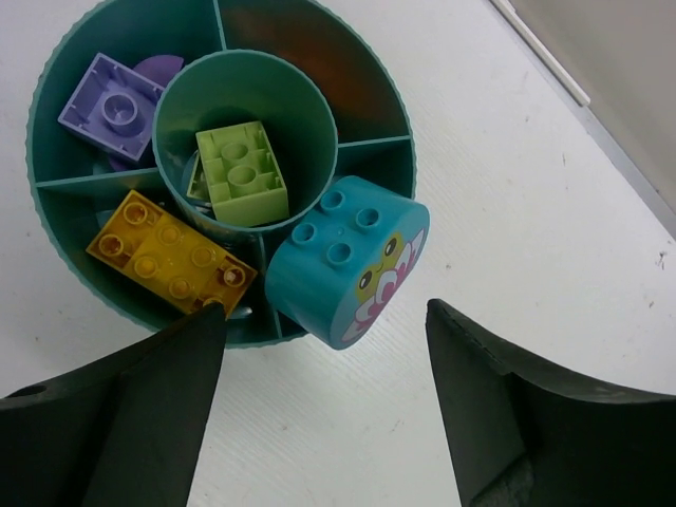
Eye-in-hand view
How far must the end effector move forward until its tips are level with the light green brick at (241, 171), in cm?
6.1 centimeters more.

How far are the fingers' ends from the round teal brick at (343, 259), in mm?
Roughly 22 millimeters.

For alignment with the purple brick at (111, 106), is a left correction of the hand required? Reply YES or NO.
YES.

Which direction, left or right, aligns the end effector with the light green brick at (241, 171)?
Left, judging by the image.

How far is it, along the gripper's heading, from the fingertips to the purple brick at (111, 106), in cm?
Estimated 7.1 centimeters.

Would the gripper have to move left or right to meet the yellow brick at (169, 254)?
Pretty sure it's left.

